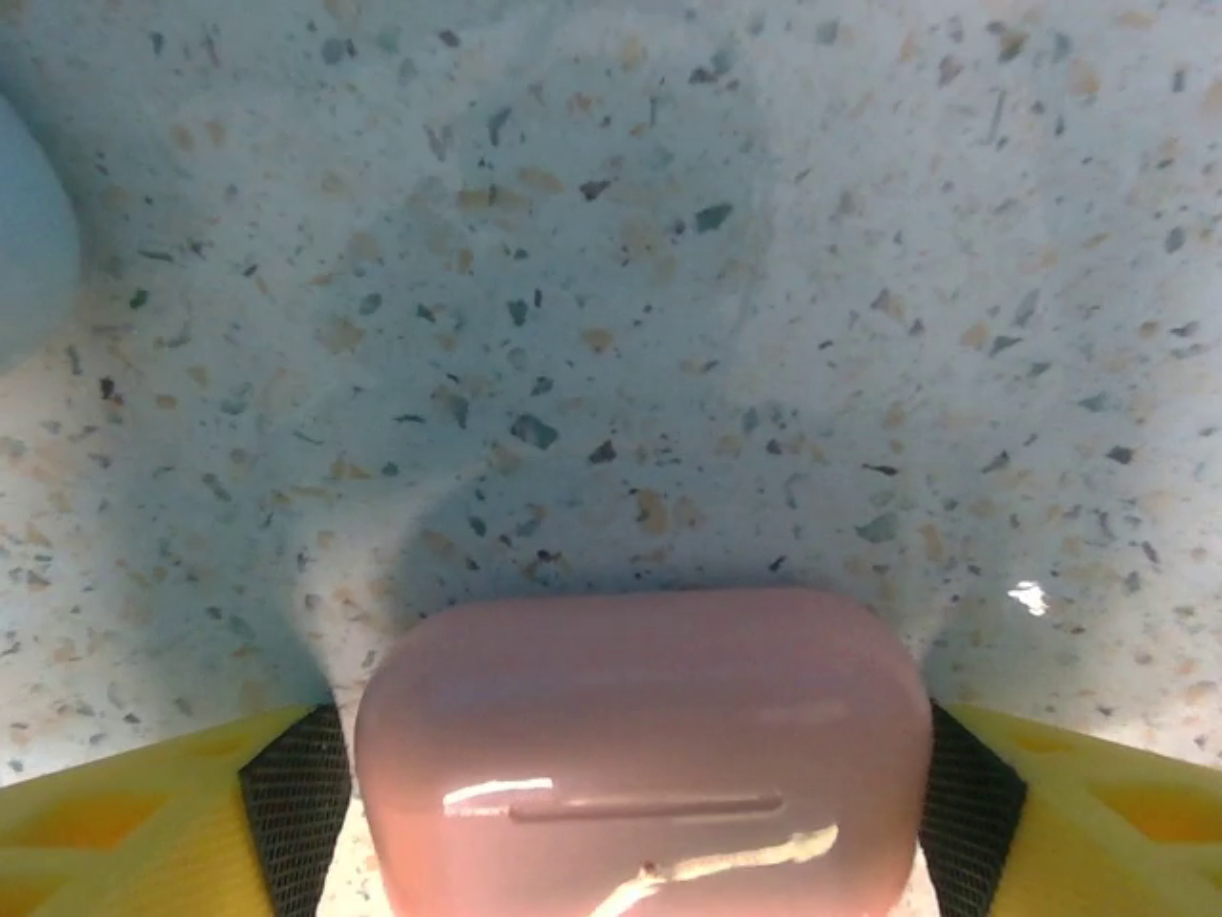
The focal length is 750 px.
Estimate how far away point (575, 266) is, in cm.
7.4
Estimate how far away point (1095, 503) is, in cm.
8.4
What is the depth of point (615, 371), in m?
0.078
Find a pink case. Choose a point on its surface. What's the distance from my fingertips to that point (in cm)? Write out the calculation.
Where the fingertips would meet: at (624, 744), depth ≈ 9.3 cm
Pink case: at (638, 746), depth ≈ 6.9 cm
Ahead = object depth - fingertip depth = 6.9 - 9.3 = -2.4 cm
Right of the fingertips ≈ 0.1 cm
Down from the fingertips ≈ -0.9 cm
Distance = sqrt(ahead^2 + right^2 + down^2) = sqrt((-2.4)^2 + 0.1^2 + (-0.9)^2) = 2.6 cm
